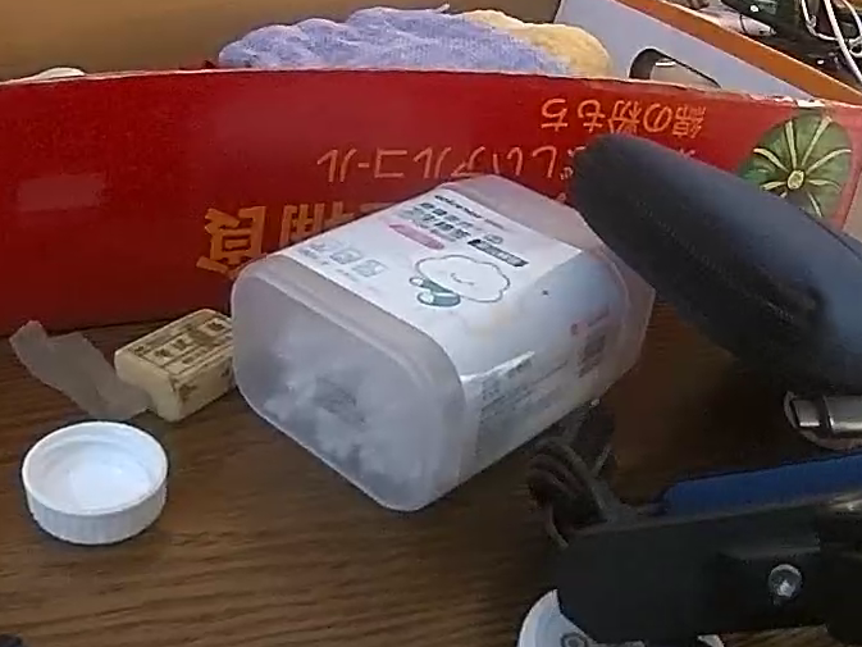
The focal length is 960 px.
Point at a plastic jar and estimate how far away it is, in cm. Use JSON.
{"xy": [423, 337], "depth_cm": 18.4}
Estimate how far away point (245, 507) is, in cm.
20.2
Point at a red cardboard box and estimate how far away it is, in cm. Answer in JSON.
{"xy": [117, 192], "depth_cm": 22.9}
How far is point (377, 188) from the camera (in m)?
0.25
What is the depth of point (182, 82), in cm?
21.6
